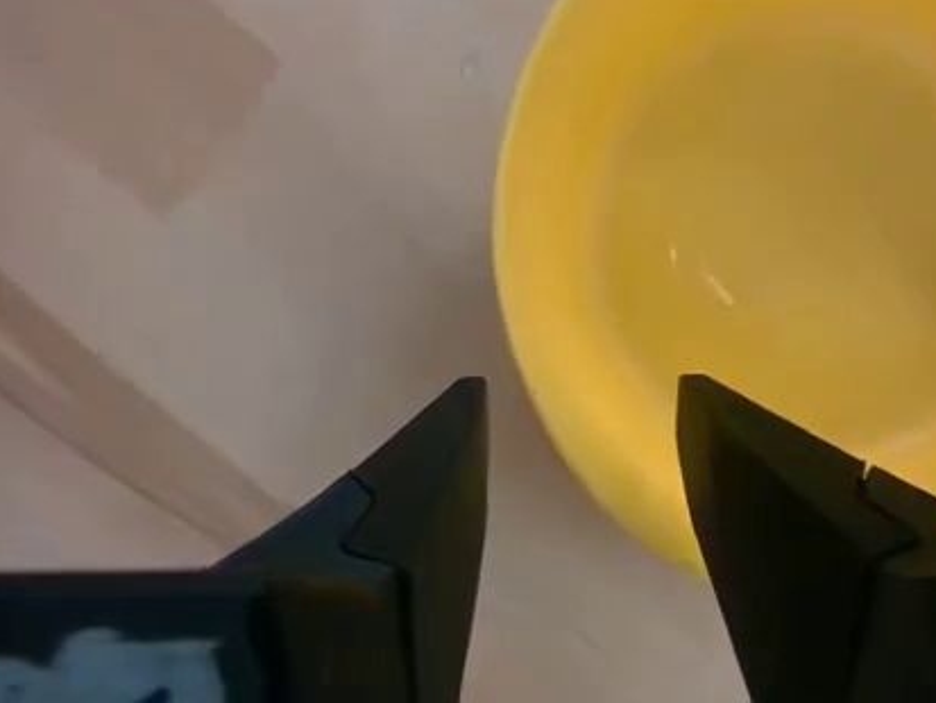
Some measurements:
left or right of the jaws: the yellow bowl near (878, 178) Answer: right
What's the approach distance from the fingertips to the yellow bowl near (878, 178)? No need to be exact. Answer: approx. 5 cm
